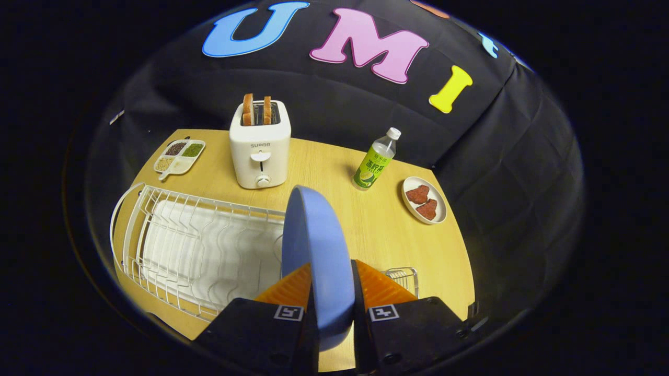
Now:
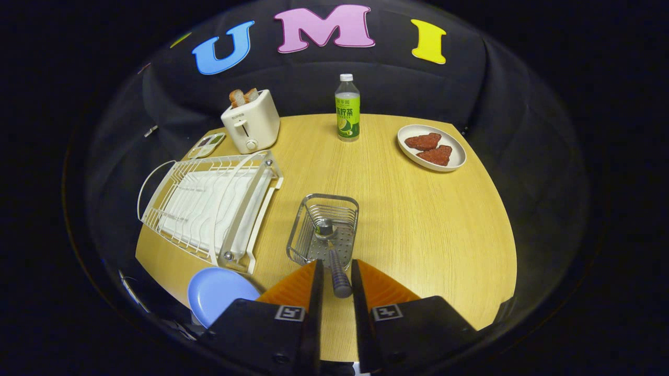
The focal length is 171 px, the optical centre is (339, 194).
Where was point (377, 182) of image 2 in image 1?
[394, 238]
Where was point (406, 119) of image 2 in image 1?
[399, 165]
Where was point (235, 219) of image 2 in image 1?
hidden
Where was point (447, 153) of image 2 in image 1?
[434, 207]
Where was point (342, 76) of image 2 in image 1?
[391, 131]
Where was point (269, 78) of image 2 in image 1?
[278, 83]
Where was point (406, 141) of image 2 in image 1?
[407, 194]
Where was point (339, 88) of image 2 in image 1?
[382, 143]
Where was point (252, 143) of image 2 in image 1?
[265, 180]
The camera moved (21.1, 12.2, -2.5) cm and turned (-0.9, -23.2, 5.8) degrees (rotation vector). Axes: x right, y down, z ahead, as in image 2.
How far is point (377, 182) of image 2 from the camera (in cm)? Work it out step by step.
Same point in image 1: (394, 238)
Lens distortion: too large to triangulate
Estimated depth ≈ 32.6 cm
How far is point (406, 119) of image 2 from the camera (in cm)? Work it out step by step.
Same point in image 1: (399, 165)
Lens distortion: too large to triangulate
Estimated depth ≈ 49.9 cm
